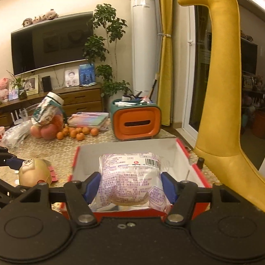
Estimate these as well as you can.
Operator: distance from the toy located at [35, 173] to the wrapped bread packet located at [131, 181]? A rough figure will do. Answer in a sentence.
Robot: My estimate is 4 in.
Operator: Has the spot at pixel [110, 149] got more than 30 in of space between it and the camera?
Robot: Nope
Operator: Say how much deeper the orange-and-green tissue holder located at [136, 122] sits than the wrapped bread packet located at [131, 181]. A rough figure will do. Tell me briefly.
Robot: by 17 in
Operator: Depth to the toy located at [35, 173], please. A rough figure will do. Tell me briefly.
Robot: Somewhere near 6 in.
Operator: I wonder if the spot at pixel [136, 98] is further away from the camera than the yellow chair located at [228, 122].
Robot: Yep
